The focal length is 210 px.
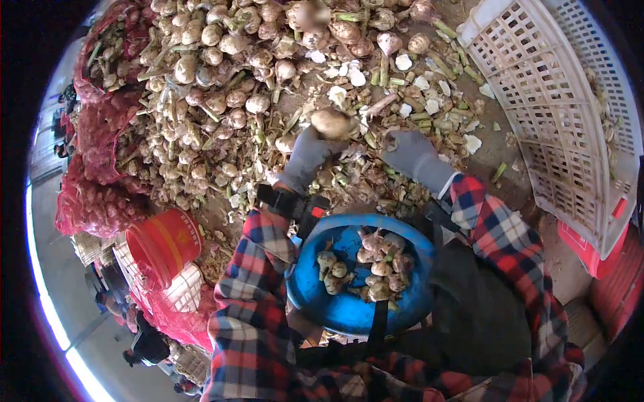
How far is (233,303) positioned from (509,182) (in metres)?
0.612

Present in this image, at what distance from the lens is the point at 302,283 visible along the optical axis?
1.655 ft

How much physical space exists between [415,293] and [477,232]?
1.059 feet

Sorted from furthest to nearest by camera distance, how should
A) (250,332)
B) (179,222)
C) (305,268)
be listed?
(179,222) > (305,268) > (250,332)

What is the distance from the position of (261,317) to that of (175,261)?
0.517 metres

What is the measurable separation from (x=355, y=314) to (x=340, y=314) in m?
0.044

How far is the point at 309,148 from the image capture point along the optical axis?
0.279 meters

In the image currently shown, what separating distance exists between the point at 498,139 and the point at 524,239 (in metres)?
0.293

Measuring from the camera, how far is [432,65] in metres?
0.344

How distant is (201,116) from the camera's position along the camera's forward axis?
1.261 ft

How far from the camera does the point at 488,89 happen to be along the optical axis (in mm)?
327

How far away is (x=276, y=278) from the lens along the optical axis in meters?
0.257

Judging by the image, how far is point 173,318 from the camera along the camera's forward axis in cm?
53.0

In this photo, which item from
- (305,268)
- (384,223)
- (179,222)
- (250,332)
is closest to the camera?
(250,332)

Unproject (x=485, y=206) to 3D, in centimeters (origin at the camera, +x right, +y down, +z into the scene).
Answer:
(18.7, 0.6, 21.8)

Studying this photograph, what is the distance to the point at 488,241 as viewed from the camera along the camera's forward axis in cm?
22.6

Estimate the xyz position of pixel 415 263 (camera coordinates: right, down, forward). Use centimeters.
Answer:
(18.8, 15.5, 47.9)

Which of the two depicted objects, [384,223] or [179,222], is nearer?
[384,223]

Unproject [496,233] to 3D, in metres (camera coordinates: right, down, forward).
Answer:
(0.213, 0.043, 0.220)

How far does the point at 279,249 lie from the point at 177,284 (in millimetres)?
723

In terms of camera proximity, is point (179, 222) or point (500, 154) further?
point (179, 222)

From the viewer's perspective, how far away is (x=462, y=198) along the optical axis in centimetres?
23.6
